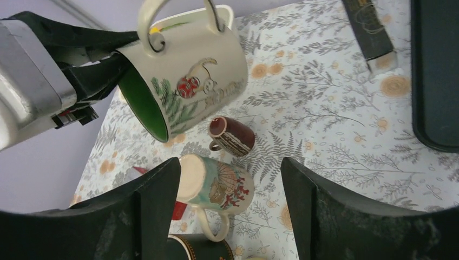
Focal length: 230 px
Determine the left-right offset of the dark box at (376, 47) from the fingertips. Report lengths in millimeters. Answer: Right 226 mm.
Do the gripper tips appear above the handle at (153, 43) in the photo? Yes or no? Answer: No.
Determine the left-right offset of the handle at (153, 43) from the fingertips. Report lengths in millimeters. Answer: Left 63 mm.
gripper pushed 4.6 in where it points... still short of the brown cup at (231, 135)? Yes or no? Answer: Yes.
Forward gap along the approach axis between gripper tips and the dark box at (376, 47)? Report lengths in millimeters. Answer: 250 mm.
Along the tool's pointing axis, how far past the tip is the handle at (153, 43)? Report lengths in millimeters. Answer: 96 mm.
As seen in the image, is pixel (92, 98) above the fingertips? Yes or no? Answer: Yes.
